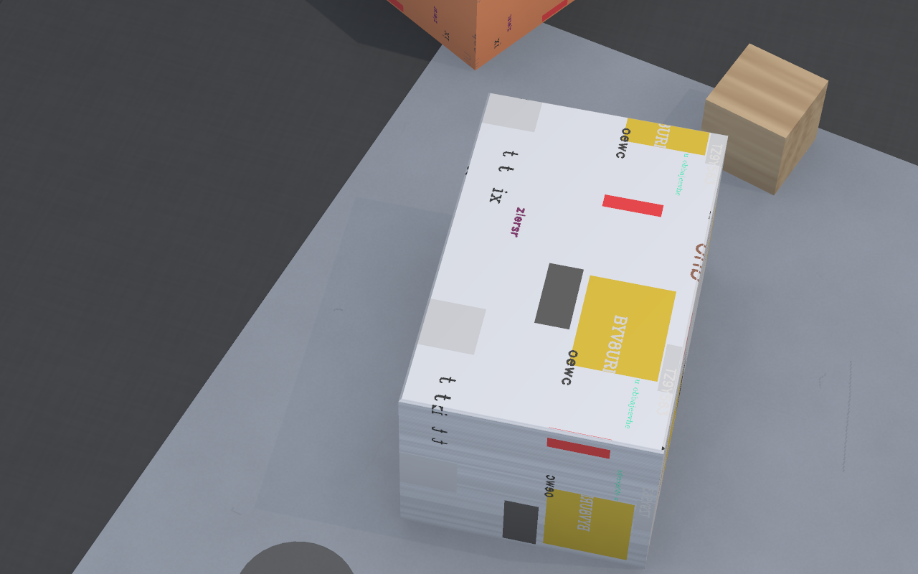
Could you tell me whether the box seen at <559, 330> would fit into a gap 4 cm wide?
no
Tell me the distance from the camera to the block seen at <764, 116>. Give it in centimetres. Leave out the unit.
74.2
how long the box seen at <559, 330> is (centimetres)? Leave out the unit.
13.7
What is the distance between the box seen at <559, 330> and the block seen at <764, 116>, measured point to point (centimetres)? Leave out the unit.
14.2
